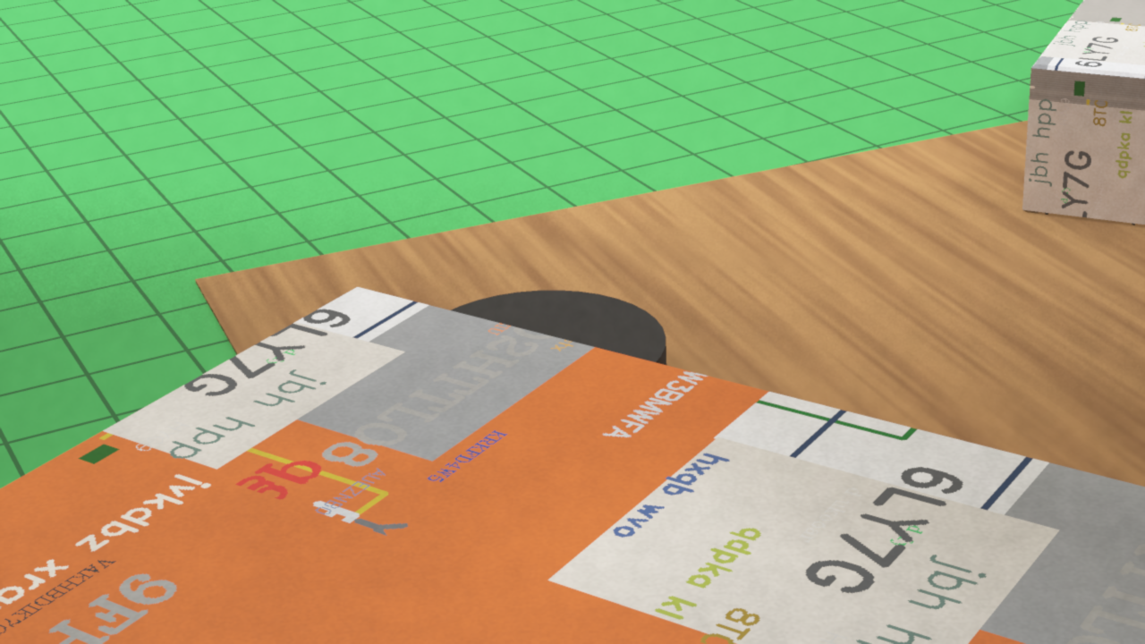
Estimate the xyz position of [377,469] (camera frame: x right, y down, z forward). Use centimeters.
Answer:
(-3.0, 2.2, 29.1)

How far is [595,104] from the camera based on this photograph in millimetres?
549

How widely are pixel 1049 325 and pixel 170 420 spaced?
0.630 feet

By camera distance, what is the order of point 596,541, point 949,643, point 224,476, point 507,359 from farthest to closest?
point 507,359 > point 224,476 > point 596,541 > point 949,643

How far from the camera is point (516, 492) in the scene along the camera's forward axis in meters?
0.28

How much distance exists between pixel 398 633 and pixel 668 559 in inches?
1.55

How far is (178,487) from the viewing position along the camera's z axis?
288mm

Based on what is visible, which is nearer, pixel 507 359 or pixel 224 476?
pixel 224 476

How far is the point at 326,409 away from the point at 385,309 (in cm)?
3.8

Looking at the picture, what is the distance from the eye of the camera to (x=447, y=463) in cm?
29.1

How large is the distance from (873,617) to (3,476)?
189mm

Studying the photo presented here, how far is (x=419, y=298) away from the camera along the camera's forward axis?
0.43 m

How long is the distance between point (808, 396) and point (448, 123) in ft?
0.64

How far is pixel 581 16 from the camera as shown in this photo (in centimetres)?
63.1

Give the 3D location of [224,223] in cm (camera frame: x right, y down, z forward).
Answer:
(-8.7, -2.5, 47.9)

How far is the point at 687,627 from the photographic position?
9.80 inches

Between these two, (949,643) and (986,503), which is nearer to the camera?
(949,643)

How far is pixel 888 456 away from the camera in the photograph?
287 mm

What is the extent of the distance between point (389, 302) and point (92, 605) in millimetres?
101

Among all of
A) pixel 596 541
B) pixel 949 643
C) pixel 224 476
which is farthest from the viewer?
pixel 224 476

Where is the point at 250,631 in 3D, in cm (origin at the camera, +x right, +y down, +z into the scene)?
(-4.3, 4.1, 25.3)

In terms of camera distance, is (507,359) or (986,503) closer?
(986,503)

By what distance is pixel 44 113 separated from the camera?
564 millimetres
